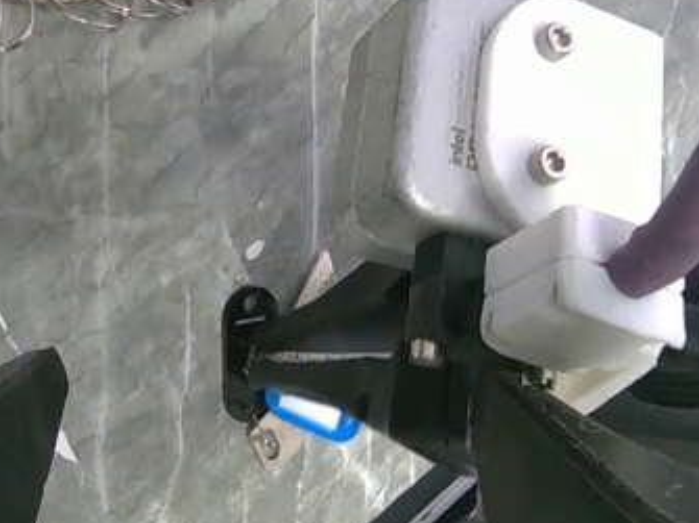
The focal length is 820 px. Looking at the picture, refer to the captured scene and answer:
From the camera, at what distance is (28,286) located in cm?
22.8

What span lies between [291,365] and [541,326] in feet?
0.427

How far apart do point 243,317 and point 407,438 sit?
0.401ft

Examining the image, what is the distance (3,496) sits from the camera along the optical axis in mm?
117

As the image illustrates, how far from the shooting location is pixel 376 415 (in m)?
0.202

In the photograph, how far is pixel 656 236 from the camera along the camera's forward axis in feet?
0.387

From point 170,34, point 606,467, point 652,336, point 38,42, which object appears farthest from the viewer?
point 170,34

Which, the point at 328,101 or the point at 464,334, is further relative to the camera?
the point at 328,101

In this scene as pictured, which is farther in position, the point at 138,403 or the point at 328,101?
the point at 328,101

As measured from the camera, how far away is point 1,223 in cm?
22.0

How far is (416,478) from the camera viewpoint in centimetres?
35.2

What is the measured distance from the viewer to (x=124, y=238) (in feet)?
0.803

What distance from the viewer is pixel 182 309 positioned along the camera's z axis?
0.262 metres

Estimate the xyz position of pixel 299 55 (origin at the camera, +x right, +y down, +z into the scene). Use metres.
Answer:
(-0.017, -0.069, 0.275)

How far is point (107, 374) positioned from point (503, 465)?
0.157 meters

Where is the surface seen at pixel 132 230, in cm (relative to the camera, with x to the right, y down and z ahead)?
(-6.6, -1.0, 24.6)

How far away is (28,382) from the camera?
0.420 feet

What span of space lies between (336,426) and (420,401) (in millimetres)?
108

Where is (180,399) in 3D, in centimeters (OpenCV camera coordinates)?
(-5.6, 4.6, 26.7)

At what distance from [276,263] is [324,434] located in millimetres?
61

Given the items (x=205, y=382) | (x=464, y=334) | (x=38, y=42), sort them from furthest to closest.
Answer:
(x=205, y=382)
(x=38, y=42)
(x=464, y=334)

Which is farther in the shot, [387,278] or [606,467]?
[387,278]

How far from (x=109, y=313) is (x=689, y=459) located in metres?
0.163
